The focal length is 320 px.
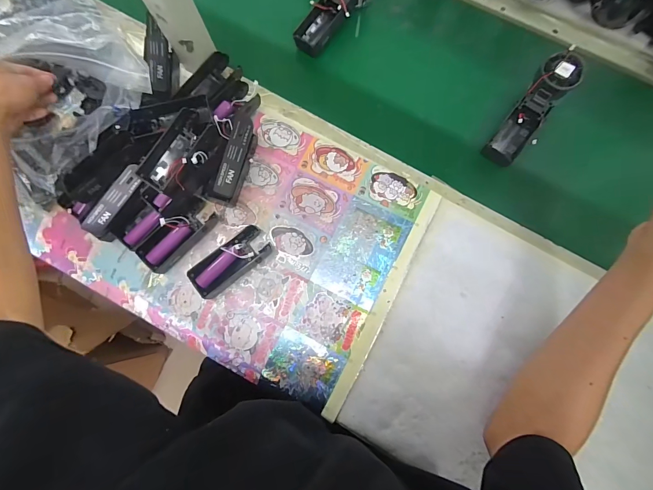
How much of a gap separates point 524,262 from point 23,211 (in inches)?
27.49

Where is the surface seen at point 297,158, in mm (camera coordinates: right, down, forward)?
(-41, -123, 460)

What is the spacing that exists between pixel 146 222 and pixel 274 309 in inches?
8.15

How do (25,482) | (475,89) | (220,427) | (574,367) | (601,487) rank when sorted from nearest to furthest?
(25,482)
(220,427)
(574,367)
(601,487)
(475,89)

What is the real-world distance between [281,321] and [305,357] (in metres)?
0.055

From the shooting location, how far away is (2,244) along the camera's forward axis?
11.91 inches

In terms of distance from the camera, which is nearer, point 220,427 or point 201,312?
point 220,427

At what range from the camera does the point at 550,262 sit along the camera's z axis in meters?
0.417

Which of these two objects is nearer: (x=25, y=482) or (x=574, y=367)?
(x=25, y=482)

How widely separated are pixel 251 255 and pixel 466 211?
294 mm

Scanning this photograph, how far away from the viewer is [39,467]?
0.167 metres

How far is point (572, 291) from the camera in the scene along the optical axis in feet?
1.307

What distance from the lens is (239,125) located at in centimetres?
40.5

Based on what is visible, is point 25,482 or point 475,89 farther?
point 475,89

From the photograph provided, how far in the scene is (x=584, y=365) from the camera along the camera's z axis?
1.040ft

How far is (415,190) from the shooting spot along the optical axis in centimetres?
43.9

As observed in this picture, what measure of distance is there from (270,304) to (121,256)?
0.706 feet

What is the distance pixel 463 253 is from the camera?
42.6 cm

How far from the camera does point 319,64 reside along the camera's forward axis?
0.541m

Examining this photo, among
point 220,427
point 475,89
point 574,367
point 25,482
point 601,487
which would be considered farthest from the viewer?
point 475,89

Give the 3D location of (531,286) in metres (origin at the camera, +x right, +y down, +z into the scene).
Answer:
(0.264, 0.054, 0.414)

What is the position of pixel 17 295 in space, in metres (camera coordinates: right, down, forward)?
(-0.278, 0.046, 0.290)

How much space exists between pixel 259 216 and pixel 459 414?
363mm
